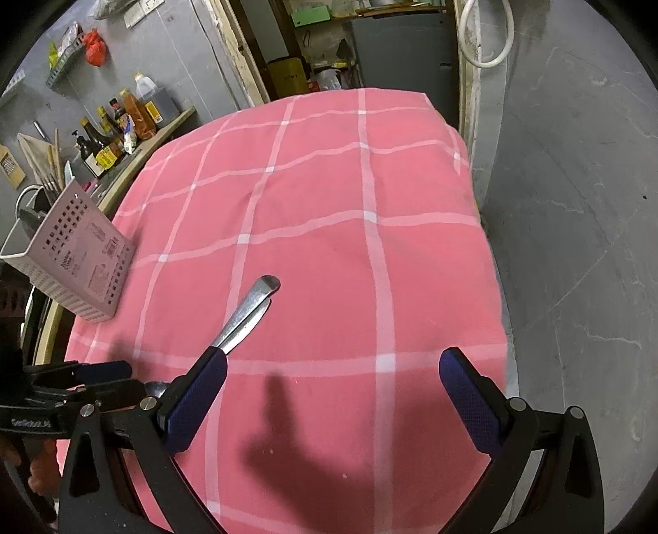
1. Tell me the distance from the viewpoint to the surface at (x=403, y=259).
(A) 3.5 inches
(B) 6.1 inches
B
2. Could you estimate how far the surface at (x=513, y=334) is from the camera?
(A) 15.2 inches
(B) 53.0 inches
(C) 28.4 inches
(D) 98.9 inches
C
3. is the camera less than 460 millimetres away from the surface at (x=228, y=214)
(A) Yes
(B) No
A
